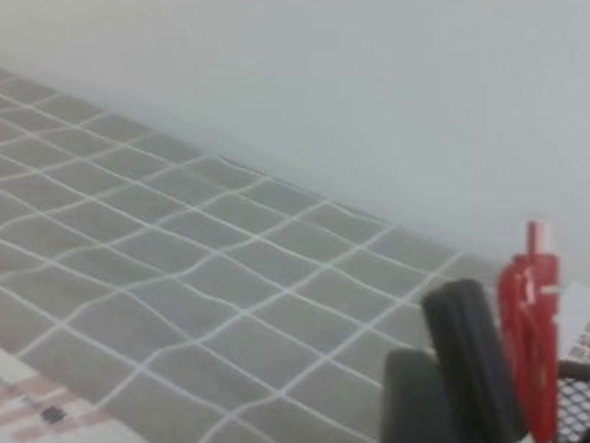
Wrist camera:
Between pixel x=568, y=398 and pixel x=57, y=259, the one that comes first in depth is pixel x=568, y=398.
Of pixel x=51, y=364 and pixel x=332, y=186, the camera is farther from pixel x=332, y=186.
Comparing pixel x=3, y=201 and pixel x=27, y=354, the more distant object is pixel x=3, y=201.
The distance from the camera to pixel x=231, y=377 is 38 cm.
